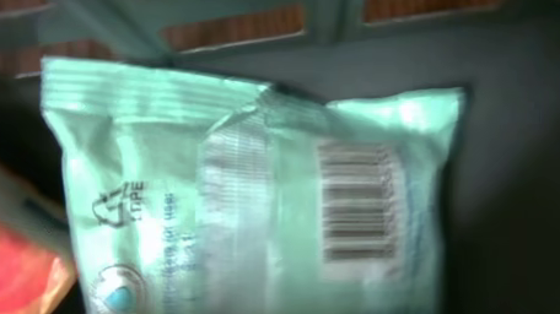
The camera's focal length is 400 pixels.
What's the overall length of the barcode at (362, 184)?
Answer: 0.022 meters.
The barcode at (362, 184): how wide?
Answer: 0.015 meters.
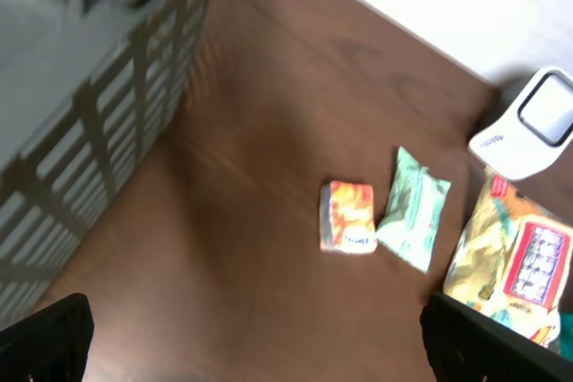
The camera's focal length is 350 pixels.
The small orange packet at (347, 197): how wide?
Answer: 0.057 meters.
